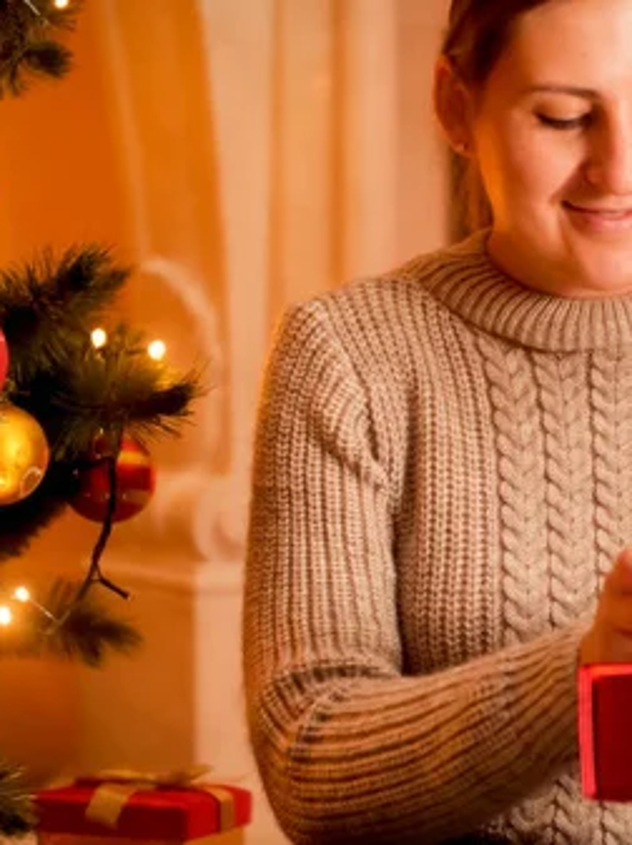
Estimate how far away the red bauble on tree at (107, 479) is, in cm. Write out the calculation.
Opposite edges: (77, 479), (156, 479)
True span ≈ 7.5 cm
Span in the image = 156 − 77 = 79 px
Focal length ≈ 1850 px
Distance = focal length × true span / span in the image = 1850 × 7.5 / 79 = 175.6 cm
